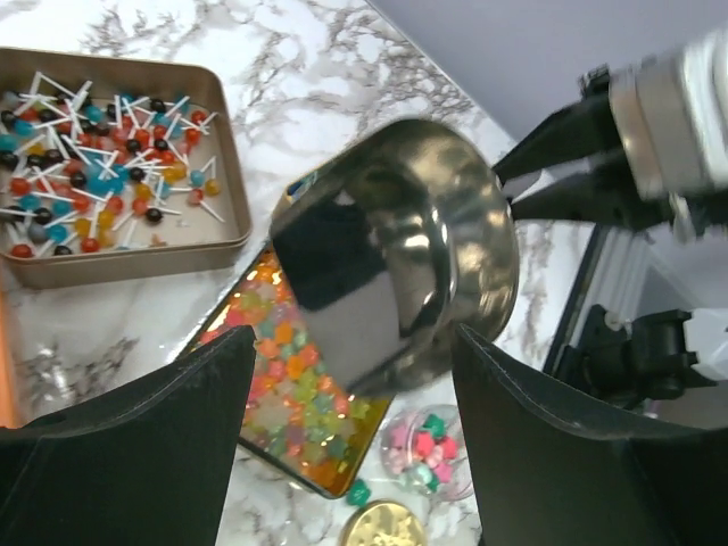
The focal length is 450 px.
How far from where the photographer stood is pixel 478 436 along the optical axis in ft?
0.356

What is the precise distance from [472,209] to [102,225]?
0.321 meters

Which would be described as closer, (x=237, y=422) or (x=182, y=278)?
(x=237, y=422)

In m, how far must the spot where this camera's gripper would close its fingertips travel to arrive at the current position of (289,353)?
0.274

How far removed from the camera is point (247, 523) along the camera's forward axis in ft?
1.182

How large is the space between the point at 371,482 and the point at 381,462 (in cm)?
2.1

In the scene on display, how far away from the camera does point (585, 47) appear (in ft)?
1.943

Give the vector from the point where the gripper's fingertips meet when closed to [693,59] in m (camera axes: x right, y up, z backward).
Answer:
(0.126, 0.099, -0.012)

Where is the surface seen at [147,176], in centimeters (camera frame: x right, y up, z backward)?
(-20.3, 9.4, -40.8)

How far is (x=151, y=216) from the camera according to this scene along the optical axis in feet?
1.303

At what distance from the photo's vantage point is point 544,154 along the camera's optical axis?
0.739 feet

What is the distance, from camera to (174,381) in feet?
0.308

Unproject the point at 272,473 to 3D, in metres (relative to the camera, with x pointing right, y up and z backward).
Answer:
(-0.081, -0.168, -0.381)

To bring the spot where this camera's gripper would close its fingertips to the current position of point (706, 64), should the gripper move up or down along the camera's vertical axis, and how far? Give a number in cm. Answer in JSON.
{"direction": "up", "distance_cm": 9.6}

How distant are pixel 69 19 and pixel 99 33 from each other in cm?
2.7

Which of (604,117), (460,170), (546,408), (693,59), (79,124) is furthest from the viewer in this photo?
(79,124)

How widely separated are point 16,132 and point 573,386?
64.3cm

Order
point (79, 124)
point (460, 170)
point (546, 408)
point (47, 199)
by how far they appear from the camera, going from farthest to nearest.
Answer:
point (79, 124) > point (47, 199) > point (460, 170) > point (546, 408)

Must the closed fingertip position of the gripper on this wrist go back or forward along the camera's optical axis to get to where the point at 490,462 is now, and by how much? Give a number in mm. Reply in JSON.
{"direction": "back", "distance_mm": 52}

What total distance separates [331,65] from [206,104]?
194mm

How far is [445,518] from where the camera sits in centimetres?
43.6

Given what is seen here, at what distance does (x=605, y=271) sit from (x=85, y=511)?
73.2 centimetres

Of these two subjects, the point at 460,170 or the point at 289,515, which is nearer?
the point at 460,170

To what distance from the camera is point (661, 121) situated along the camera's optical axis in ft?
0.557

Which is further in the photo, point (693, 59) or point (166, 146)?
point (166, 146)

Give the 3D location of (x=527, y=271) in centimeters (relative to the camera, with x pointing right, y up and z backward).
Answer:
(21.7, 1.0, -60.1)

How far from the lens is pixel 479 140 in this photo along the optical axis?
649mm
